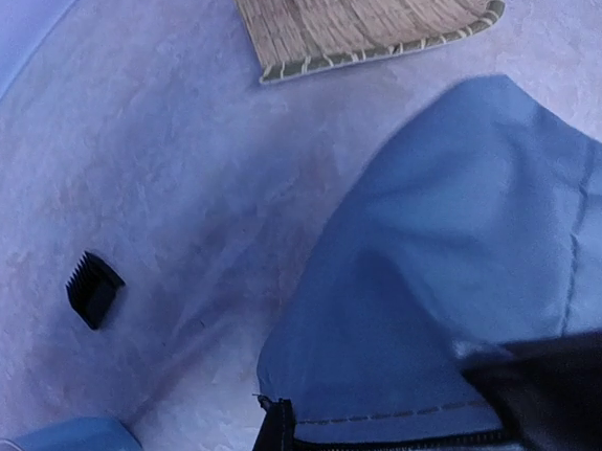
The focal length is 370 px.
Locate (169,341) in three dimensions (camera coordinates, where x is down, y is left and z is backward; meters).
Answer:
(0.086, 0.098, -0.254)

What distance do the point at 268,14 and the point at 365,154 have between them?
139 mm

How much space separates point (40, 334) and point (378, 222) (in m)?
0.315

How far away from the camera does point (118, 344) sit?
261 mm

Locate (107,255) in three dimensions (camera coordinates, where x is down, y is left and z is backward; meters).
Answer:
(0.024, 0.159, -0.276)

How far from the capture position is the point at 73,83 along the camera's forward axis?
1.055 ft

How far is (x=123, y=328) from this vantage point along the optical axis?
0.263 m

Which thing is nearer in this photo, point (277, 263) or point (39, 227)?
point (277, 263)

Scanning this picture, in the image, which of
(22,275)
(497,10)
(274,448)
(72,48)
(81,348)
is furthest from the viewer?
(72,48)

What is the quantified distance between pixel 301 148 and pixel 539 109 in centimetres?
18.8

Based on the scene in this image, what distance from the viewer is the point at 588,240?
0.204 meters

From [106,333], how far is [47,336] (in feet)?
0.255

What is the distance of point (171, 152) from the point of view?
28.1 cm

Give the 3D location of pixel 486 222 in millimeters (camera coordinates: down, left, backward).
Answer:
(-2, -115, -210)

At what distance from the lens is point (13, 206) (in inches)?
12.21

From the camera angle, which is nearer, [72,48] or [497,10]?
[497,10]

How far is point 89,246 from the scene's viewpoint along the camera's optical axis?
0.922ft

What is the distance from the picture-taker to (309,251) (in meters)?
0.246

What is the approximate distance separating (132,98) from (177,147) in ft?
0.255

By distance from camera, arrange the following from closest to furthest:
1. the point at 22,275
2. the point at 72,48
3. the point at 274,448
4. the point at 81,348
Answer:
1. the point at 274,448
2. the point at 81,348
3. the point at 22,275
4. the point at 72,48

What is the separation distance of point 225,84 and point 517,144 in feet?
0.754

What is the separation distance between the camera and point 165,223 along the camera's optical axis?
0.888 ft

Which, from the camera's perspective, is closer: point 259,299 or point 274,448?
point 274,448
